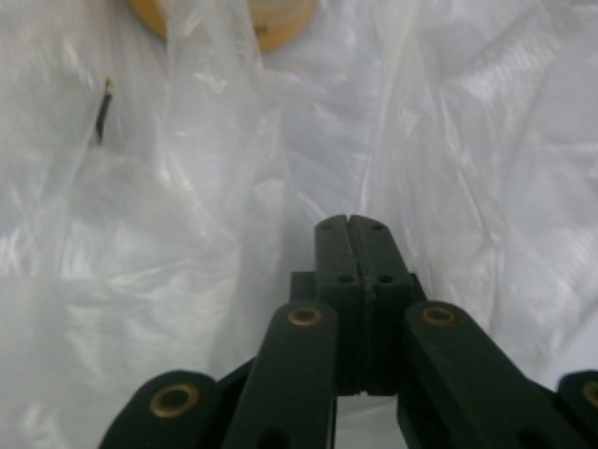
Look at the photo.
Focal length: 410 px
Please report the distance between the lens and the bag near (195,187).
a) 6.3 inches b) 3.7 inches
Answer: a
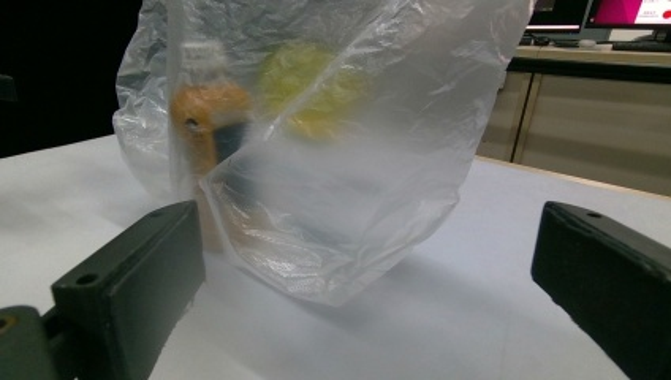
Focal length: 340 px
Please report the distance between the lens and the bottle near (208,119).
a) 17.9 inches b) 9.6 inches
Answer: b
